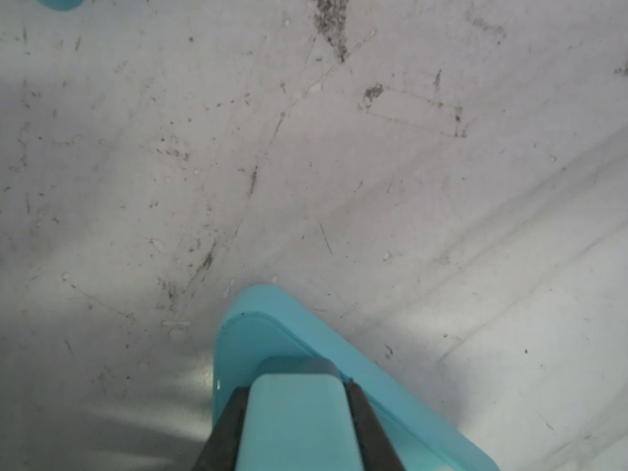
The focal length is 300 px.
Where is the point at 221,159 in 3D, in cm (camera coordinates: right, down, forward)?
(-3.9, -2.9, 12.1)

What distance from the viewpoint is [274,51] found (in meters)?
0.12

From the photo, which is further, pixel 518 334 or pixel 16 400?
pixel 518 334

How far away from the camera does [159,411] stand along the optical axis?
12.5 cm

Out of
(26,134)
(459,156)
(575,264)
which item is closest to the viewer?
(26,134)

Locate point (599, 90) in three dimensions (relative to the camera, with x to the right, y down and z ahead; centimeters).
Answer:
(14.3, -6.9, 16.0)

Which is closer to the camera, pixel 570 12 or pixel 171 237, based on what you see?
pixel 171 237

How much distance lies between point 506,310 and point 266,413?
0.462ft

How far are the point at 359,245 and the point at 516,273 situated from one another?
0.09 m

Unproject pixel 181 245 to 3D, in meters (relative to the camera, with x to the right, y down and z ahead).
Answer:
(-0.055, 0.004, 0.120)

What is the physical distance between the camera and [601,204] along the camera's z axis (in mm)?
167

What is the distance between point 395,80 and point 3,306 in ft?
0.60

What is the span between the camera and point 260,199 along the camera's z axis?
0.13 metres

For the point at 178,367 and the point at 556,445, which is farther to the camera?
the point at 556,445

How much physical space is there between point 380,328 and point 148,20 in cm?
15.6

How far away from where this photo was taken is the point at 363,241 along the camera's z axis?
138 millimetres

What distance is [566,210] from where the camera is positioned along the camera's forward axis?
16.2 cm

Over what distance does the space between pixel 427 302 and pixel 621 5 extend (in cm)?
17.0

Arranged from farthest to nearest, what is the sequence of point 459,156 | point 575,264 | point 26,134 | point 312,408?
point 575,264
point 459,156
point 26,134
point 312,408

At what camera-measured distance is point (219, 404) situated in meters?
0.10

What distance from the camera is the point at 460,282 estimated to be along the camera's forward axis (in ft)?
0.50

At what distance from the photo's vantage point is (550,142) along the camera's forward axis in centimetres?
15.6

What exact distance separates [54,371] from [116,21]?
13.0 cm
